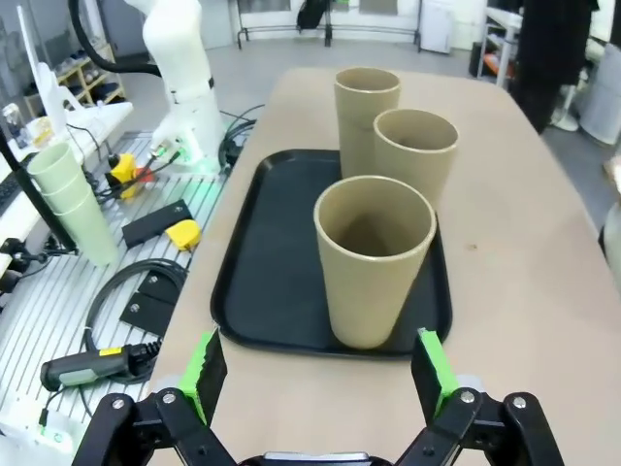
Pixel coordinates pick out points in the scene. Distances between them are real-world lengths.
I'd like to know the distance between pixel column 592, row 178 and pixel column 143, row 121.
Roughly 136 inches.
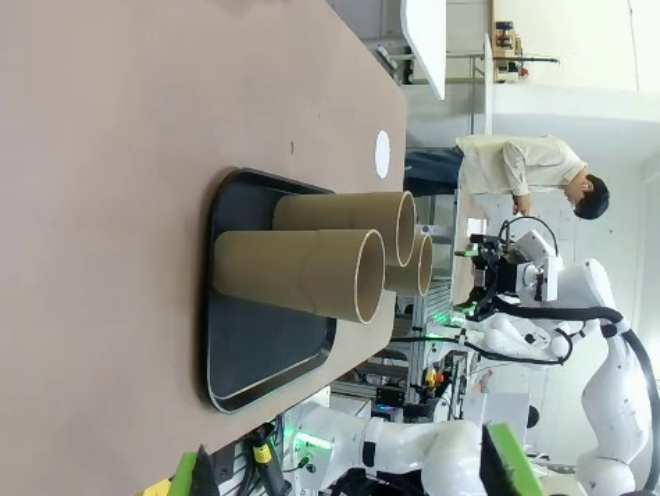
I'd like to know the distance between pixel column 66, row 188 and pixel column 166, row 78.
Roughly 6 inches.
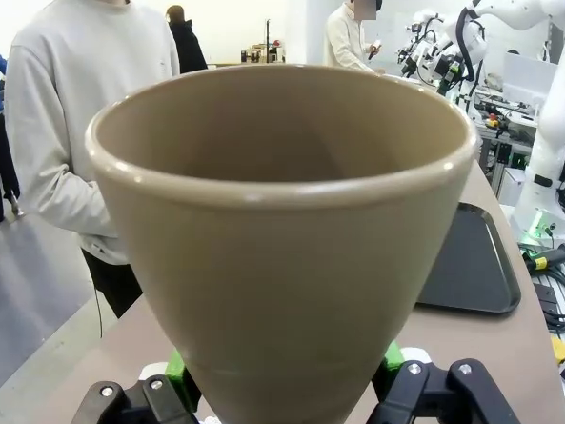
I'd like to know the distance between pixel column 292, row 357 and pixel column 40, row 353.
Roughly 72 inches.
